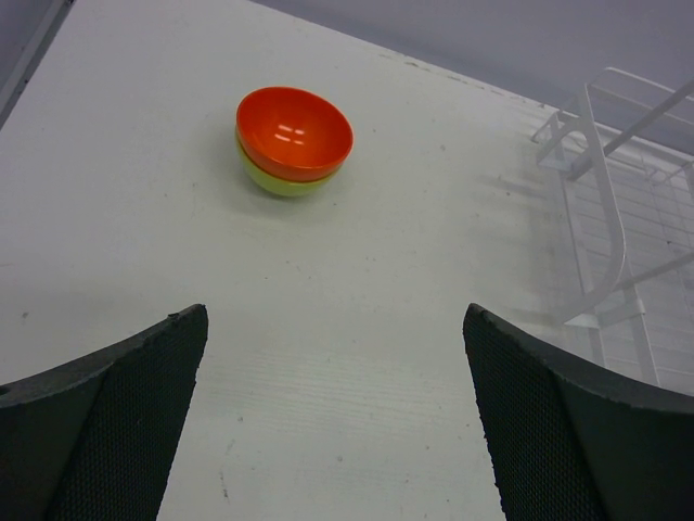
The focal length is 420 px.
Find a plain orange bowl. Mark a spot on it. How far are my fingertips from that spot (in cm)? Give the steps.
Where the fingertips would meet: pixel (330, 333), depth ≈ 14.8 cm
Plain orange bowl: pixel (293, 132), depth ≈ 44.1 cm
Forward = object depth − fingertip depth = 44.1 − 14.8 = 29.3 cm
Right of the fingertips ≈ -5.5 cm
Down from the fingertips ≈ -16.1 cm
Straight-line distance = √(forward² + right² + down²) = √(29.3² + (-5.5)² + (-16.1)²) = 33.9 cm
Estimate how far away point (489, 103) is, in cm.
63.8
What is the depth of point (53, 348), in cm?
33.2
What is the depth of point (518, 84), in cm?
68.6
